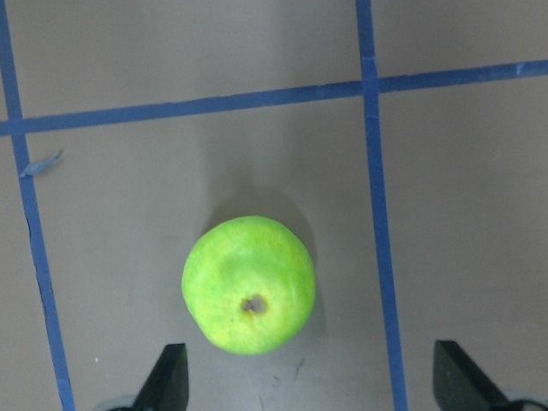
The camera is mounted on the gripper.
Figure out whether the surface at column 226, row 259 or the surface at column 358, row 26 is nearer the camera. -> The surface at column 226, row 259.
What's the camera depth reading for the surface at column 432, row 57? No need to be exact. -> 10 inches.
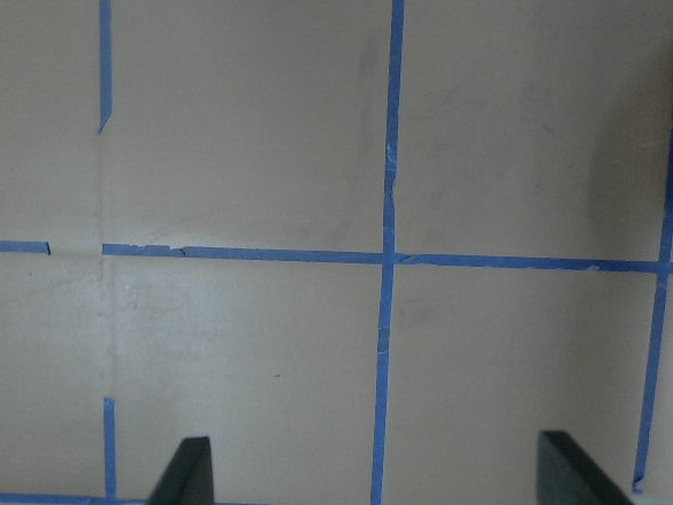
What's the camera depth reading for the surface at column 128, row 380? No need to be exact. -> 19 inches.
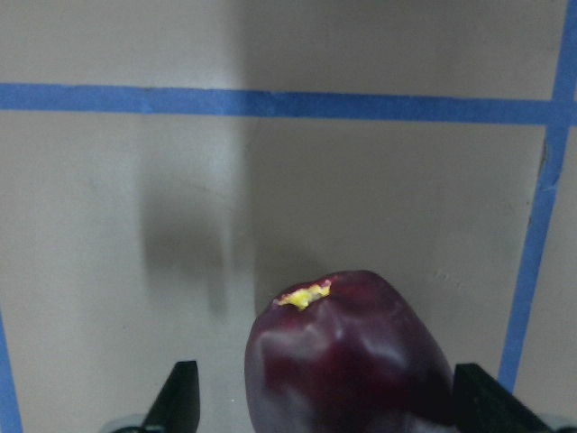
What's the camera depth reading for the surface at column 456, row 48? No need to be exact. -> 7 inches.
